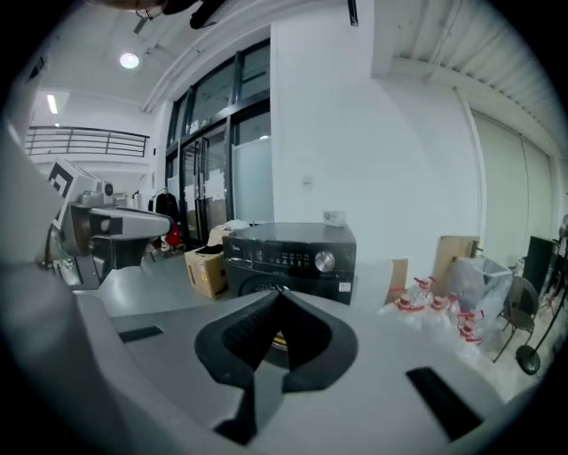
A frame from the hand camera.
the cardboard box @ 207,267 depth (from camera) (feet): 4
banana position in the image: banana not visible
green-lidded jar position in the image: not visible
